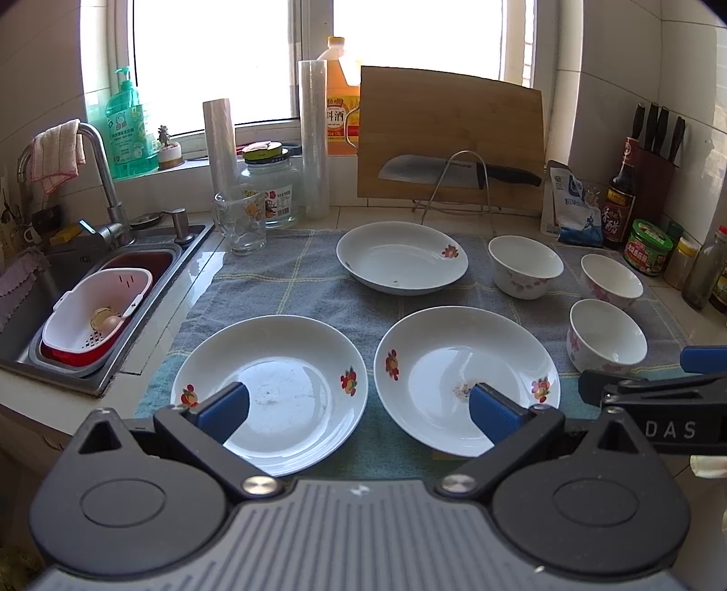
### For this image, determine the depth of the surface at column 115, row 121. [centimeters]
The camera is 56.2 cm from the surface at column 115, row 121.

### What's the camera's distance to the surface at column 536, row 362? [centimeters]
It's roughly 31.4 cm from the lens.

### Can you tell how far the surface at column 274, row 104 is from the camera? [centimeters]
69.3 cm, roughly.

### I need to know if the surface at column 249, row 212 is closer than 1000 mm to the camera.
Yep.

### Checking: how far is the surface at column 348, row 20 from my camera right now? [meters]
It's roughly 0.563 m from the lens.

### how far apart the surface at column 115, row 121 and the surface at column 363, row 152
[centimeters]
About 61.8 cm apart.

